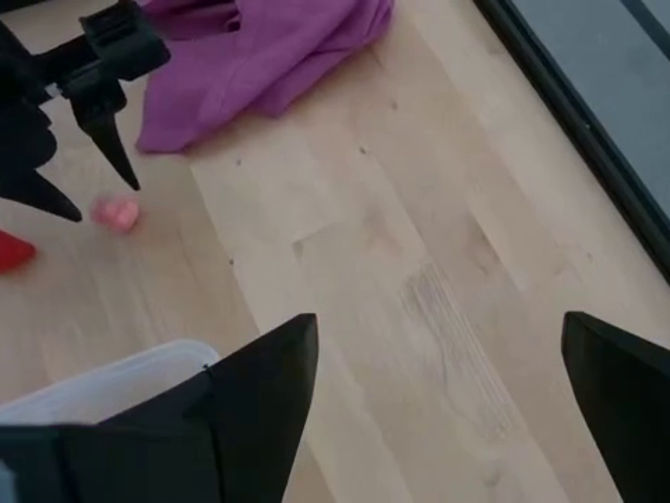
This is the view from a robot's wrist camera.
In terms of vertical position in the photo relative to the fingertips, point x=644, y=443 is further down.
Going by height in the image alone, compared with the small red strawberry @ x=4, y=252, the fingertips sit lower.
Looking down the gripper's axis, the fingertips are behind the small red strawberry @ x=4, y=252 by 7.9 in.
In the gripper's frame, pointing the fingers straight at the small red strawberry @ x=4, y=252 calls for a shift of 11.3 in to the left and 2.1 in down.
